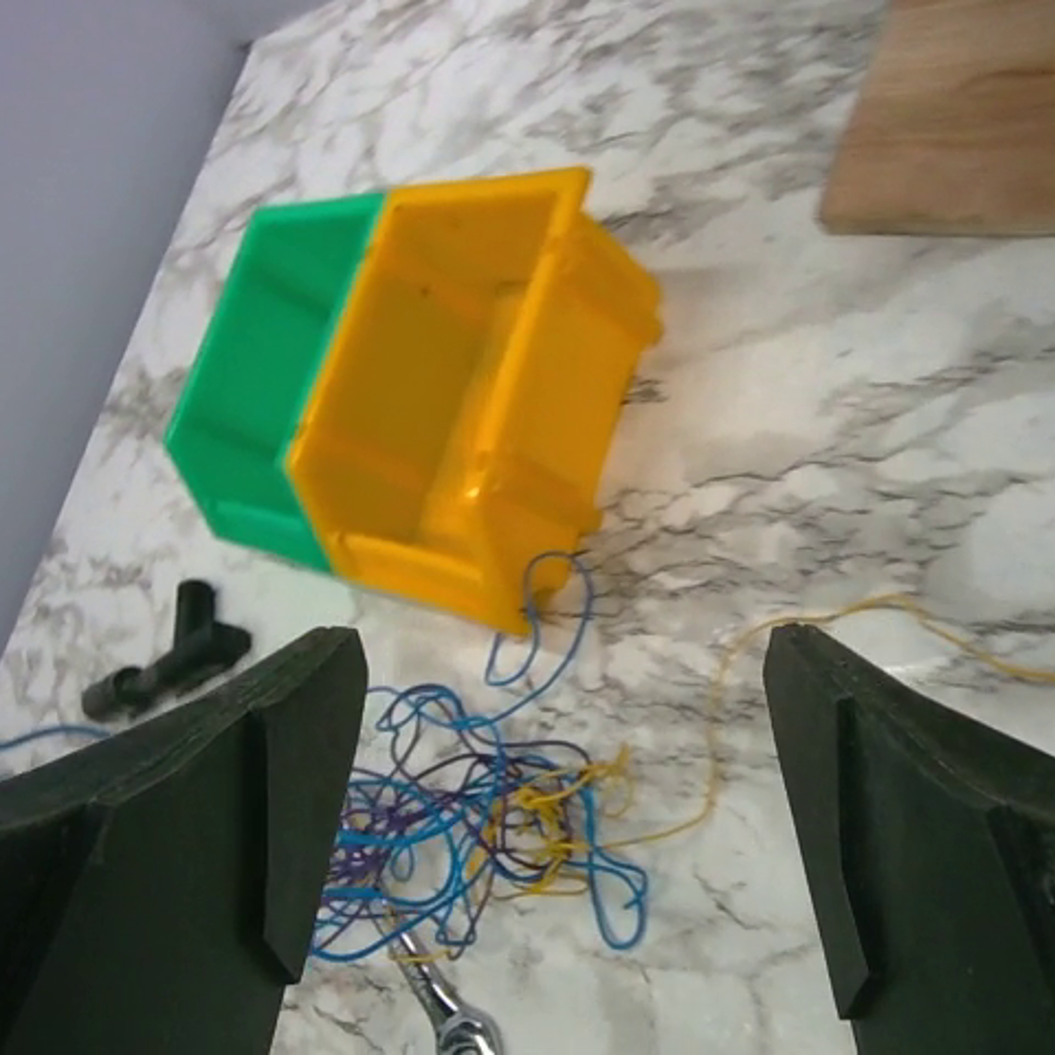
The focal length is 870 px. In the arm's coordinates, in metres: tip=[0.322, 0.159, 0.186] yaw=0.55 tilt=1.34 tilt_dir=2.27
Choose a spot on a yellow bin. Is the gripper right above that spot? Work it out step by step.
Yellow bin: at (449, 449)
Going straight down, the gripper lands at: (874, 772)
Offset right in the picture ≈ -0.189 m
Offset up in the picture ≈ 0.176 m
Picture right, in the arm's axes = (cos(yaw), sin(yaw)) = (cos(0.55), sin(0.55)) = (0.853, 0.523)
Picture up, in the arm's axes = (-sin(yaw), cos(yaw)) = (-0.523, 0.853)
Move = offset right · picture right + offset up · picture up = -0.189 · (0.853, 0.523) + 0.176 · (-0.523, 0.853) = (-0.253, 0.051) m
New position = tip + move = (0.322, 0.159) + (-0.253, 0.051) = (0.069, 0.210) m
Distance to move = √((-0.253)² + 0.051²) = 0.258 m
Lined up (within 0.02 m)? 0.258 ≥ 0.02, so no
